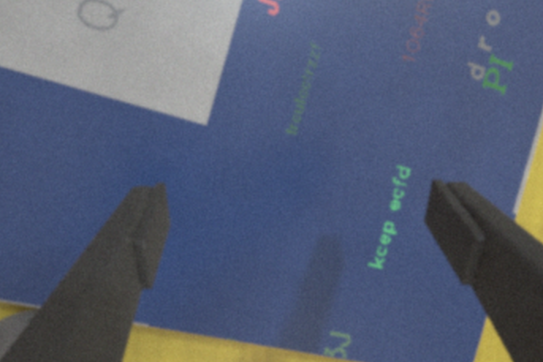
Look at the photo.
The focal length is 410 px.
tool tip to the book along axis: 4 cm
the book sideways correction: left by 3 cm
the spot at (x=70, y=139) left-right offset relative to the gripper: left by 6 cm
